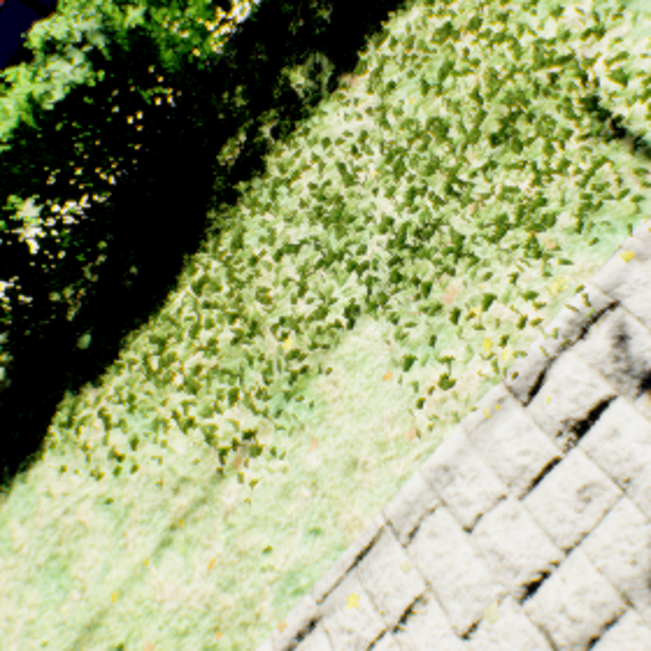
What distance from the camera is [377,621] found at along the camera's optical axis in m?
4.70

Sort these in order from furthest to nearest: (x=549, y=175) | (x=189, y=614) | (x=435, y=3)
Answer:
1. (x=435, y=3)
2. (x=189, y=614)
3. (x=549, y=175)

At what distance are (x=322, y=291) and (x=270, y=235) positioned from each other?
0.99 m

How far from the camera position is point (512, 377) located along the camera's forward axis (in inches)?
181

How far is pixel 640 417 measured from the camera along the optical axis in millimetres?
4011

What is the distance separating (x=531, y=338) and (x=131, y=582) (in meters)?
3.86

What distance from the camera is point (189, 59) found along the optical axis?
763 cm

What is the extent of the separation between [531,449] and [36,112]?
5738mm

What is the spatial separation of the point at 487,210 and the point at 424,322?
35.8 inches

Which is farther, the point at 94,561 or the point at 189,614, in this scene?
the point at 94,561

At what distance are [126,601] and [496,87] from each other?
5013 millimetres

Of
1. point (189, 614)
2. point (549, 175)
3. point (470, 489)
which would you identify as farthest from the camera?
point (189, 614)

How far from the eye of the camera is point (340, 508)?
520 cm

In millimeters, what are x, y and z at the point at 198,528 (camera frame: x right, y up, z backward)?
(-953, -1534, -6068)

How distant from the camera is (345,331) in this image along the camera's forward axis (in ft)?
18.9

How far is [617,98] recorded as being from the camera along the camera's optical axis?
15.8 ft

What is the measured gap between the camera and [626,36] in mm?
4926

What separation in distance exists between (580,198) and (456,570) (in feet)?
7.96

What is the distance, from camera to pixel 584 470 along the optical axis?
162 inches

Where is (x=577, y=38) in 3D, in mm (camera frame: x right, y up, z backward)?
(1887, 2146, -5211)

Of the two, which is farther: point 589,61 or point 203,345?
point 203,345

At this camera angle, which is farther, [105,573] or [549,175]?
[105,573]

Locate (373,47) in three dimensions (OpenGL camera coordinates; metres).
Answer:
(0.47, 2.69, -6.86)
